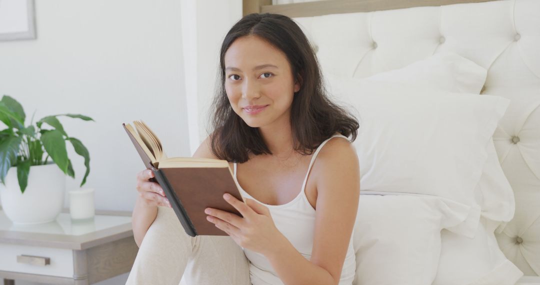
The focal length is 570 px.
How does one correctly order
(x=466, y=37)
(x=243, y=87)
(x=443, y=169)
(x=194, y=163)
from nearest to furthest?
(x=194, y=163) < (x=243, y=87) < (x=443, y=169) < (x=466, y=37)

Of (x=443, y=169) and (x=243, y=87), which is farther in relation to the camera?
(x=443, y=169)

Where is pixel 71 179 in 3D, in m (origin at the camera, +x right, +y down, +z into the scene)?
(-0.84, 0.16, 2.41)

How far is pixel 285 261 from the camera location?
3.28ft

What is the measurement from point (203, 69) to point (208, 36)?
0.10 meters

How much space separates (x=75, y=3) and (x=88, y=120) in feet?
1.66

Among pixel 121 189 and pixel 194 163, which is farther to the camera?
pixel 121 189

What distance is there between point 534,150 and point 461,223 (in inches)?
14.6

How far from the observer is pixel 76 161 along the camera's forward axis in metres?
2.36

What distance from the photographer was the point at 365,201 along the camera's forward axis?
135 centimetres

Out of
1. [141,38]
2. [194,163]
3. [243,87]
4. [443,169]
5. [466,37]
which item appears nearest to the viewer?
[194,163]

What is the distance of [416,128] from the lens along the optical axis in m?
1.45

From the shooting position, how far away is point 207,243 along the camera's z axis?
1215 mm

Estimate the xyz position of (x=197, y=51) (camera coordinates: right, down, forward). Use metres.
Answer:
(-0.22, -0.28, 1.74)

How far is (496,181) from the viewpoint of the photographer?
1.49 metres

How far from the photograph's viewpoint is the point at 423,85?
160 centimetres

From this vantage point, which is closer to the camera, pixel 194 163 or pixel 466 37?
pixel 194 163

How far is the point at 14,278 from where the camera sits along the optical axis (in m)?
1.81

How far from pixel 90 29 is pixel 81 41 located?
67mm

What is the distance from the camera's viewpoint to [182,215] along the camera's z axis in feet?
3.24

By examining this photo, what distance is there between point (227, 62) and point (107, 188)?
1319 mm

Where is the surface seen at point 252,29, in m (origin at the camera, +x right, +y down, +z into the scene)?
(-0.04, -0.23, 1.16)

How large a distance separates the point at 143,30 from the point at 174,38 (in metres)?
0.14
